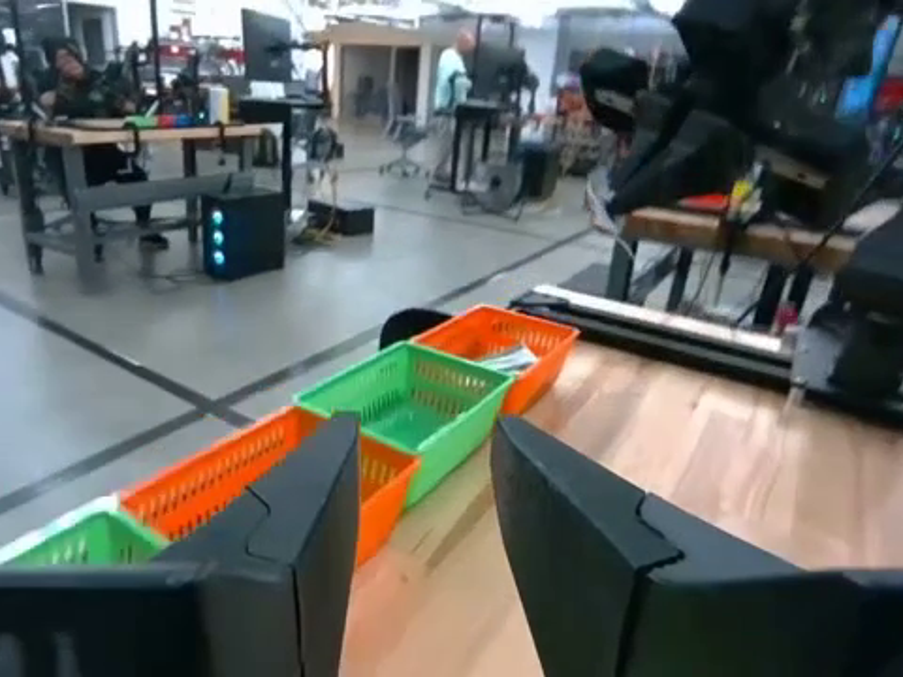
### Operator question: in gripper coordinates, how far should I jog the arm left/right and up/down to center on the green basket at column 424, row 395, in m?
0.027 right and 0.174 down

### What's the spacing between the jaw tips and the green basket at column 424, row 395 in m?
0.437

